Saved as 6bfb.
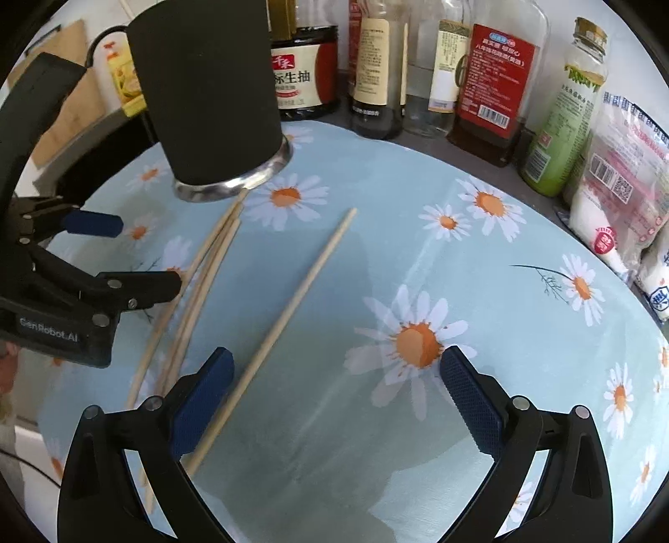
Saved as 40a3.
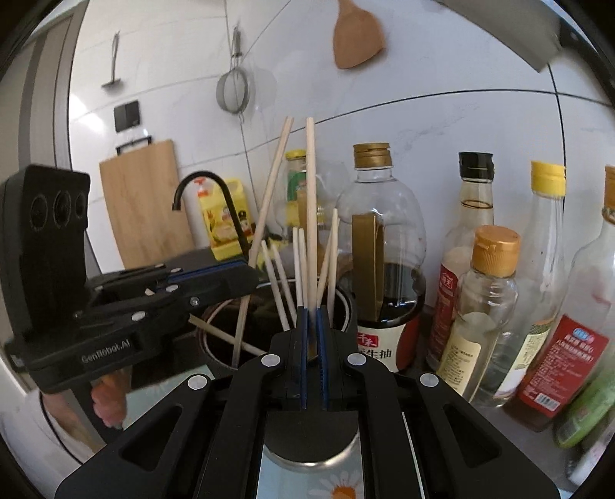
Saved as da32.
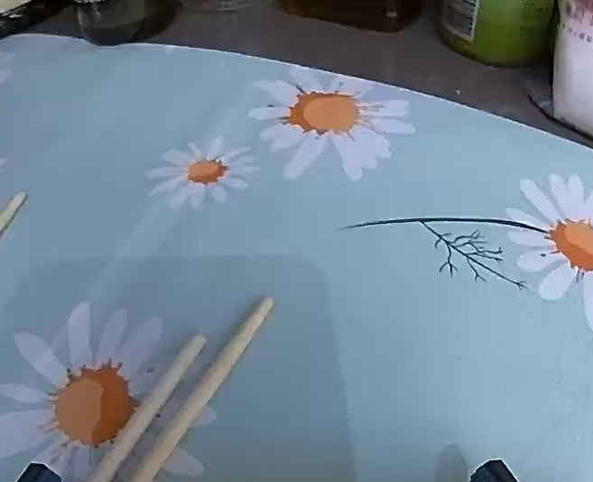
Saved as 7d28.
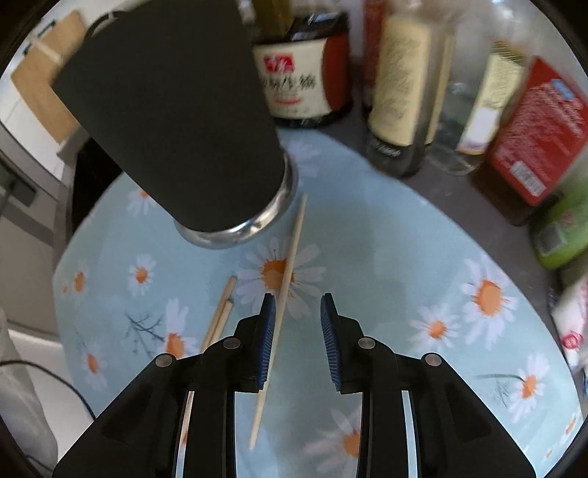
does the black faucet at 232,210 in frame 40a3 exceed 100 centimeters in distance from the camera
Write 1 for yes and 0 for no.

0

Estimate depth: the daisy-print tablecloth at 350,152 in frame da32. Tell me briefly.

Approximately 19.6 centimeters.

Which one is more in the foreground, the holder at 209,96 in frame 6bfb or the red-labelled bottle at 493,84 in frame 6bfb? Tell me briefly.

Should be the holder.

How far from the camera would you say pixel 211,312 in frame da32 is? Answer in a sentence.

It's roughly 15.3 centimeters from the lens.

